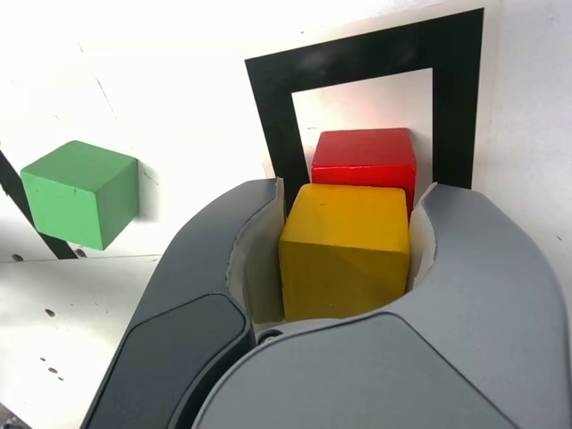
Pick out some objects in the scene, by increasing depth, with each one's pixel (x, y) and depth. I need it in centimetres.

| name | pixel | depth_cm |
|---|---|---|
| red cube | [362, 157] | 14.0 |
| green cube | [82, 193] | 16.9 |

